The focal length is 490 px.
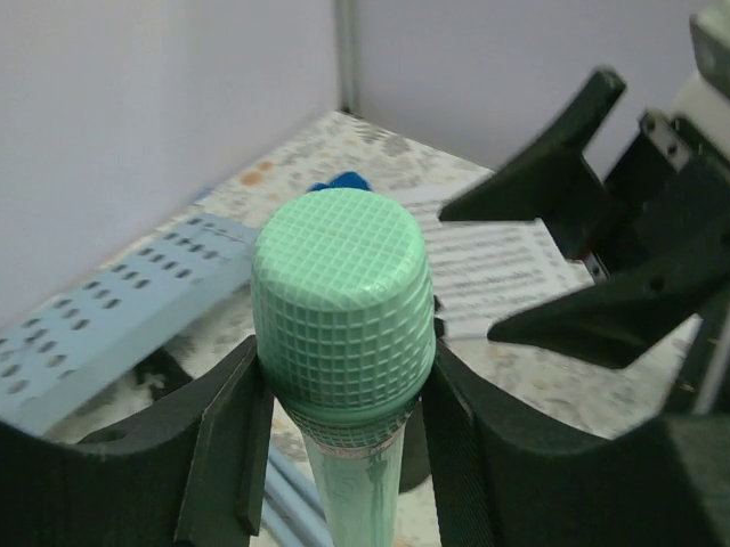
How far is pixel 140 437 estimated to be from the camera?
0.231ft

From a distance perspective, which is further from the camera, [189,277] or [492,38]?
[492,38]

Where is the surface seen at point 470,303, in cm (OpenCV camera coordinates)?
(13.5, 3.9, 63.3)

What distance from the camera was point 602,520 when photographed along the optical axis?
4.5 cm

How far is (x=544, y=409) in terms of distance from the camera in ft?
1.749

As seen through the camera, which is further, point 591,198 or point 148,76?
point 148,76

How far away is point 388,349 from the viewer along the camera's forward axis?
0.327ft

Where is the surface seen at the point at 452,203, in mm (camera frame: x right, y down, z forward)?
(54, -43, 305)

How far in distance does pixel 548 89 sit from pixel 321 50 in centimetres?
40.8

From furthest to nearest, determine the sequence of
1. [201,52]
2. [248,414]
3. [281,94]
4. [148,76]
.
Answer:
1. [281,94]
2. [201,52]
3. [148,76]
4. [248,414]

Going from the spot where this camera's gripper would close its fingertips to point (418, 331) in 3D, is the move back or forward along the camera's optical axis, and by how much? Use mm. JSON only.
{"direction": "back", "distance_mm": 45}

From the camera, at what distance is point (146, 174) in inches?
28.18

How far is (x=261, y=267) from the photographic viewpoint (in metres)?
0.096

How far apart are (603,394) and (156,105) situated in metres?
0.681

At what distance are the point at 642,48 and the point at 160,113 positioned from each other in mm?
661

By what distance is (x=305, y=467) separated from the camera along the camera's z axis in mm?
498

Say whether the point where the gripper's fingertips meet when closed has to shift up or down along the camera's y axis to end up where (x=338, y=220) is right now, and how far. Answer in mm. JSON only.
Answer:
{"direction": "up", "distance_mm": 31}

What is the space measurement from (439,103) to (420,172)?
0.515 feet

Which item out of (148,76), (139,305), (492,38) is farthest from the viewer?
(492,38)

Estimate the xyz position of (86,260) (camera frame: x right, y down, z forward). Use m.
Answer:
(-0.403, -0.019, 0.695)

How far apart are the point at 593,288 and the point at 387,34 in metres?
0.766

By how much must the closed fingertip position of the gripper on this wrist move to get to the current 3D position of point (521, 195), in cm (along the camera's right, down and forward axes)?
(10.3, -6.9, 15.8)

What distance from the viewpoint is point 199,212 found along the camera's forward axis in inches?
30.65

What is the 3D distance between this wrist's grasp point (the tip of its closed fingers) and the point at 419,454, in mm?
388

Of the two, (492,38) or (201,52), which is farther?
(492,38)

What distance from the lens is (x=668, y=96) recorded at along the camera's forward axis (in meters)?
0.667

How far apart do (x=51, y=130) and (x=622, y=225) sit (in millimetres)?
621
